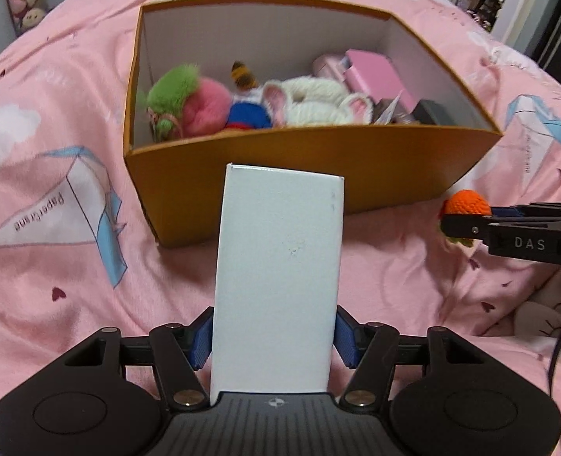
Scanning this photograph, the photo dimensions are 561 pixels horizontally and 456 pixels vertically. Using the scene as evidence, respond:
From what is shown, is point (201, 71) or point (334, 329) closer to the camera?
point (334, 329)

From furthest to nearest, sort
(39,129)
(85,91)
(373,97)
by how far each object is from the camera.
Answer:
1. (373,97)
2. (85,91)
3. (39,129)

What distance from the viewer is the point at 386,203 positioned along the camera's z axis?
27.8cm

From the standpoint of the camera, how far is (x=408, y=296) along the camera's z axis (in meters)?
0.236

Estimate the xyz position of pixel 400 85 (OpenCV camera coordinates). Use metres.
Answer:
(0.153, -0.184, 0.320)

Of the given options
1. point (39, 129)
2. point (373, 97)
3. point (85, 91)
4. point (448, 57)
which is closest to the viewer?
point (39, 129)

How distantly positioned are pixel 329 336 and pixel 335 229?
4.3cm

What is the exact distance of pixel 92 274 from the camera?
0.166 metres

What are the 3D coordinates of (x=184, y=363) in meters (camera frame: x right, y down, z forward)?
(-0.028, 0.039, 0.074)

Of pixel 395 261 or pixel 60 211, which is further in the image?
pixel 395 261

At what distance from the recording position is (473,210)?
0.688ft

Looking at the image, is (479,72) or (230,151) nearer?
(230,151)

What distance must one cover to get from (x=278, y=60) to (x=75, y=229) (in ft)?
1.011

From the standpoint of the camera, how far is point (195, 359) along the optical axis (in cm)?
9.7

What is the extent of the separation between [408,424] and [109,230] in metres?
0.215

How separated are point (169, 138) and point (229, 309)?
0.175m

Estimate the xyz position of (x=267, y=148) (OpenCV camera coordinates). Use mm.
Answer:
(-7, -46, 166)

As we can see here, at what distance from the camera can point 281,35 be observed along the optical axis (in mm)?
299

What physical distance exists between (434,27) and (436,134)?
15.35 inches

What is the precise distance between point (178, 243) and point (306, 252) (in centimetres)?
14.3

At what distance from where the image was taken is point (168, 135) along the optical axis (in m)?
0.224

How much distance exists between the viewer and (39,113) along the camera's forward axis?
0.539 ft

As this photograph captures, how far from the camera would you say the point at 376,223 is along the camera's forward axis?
277 mm
